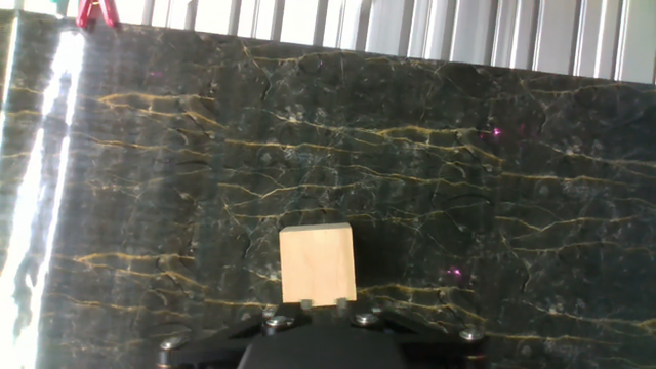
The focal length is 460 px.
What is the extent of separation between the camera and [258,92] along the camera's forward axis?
0.42 metres

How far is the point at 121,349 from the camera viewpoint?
41.5 cm

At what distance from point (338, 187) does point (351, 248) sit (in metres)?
0.08

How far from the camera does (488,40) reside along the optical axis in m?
0.43

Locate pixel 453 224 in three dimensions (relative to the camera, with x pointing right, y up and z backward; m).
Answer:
(0.111, -0.041, -0.420)

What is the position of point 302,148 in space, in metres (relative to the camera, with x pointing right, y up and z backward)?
(-0.026, 0.029, -0.422)

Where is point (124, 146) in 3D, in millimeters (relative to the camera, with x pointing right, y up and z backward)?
(-187, 31, -420)

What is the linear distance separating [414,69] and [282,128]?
5.22 inches

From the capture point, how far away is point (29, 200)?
0.42 metres

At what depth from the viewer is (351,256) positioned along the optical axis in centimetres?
36.1

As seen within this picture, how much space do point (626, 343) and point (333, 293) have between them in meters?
0.28

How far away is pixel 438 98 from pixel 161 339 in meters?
0.33

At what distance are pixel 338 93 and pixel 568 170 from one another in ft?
0.72

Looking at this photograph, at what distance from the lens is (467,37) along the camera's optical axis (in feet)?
1.40

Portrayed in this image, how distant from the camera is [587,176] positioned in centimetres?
42.1

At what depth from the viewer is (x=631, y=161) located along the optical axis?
422 millimetres

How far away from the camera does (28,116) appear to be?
0.42m

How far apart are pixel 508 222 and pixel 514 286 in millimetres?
57
